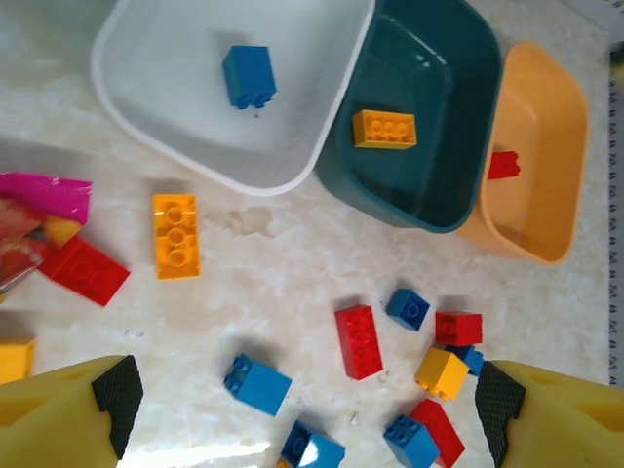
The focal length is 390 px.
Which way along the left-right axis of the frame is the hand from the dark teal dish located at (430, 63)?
left
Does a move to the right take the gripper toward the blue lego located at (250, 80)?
no
